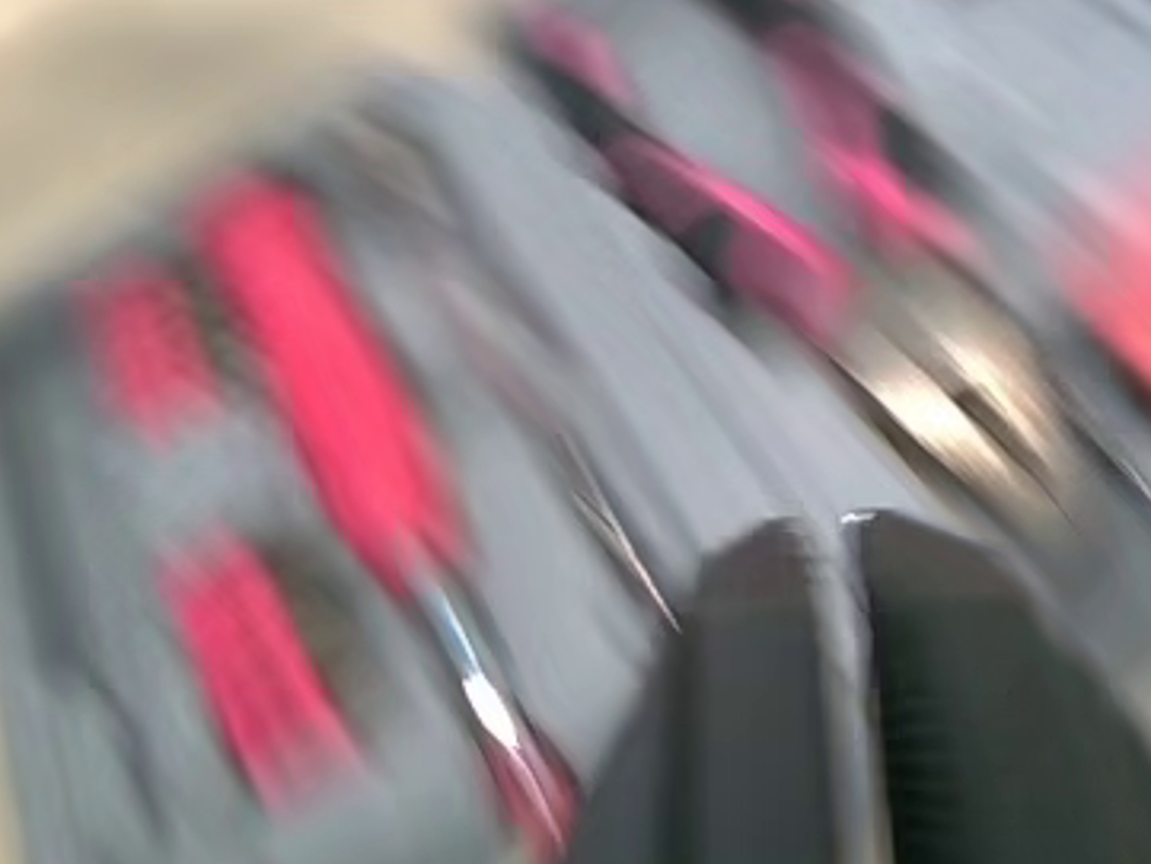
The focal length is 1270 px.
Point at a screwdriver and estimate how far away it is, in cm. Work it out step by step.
Location: (342, 400)
Edge pixels: (353, 546), (453, 497)
Size in pixels = sqrt((453 - 353)^2 + (546 - 497)^2) = 111 px
True size: about 1.9 cm
Distance = focal length * true size / size in pixels = 1270 * 1.9 / 111 = 21.7 cm
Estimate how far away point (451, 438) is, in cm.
21.5
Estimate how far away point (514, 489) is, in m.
0.206
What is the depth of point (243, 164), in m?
0.271
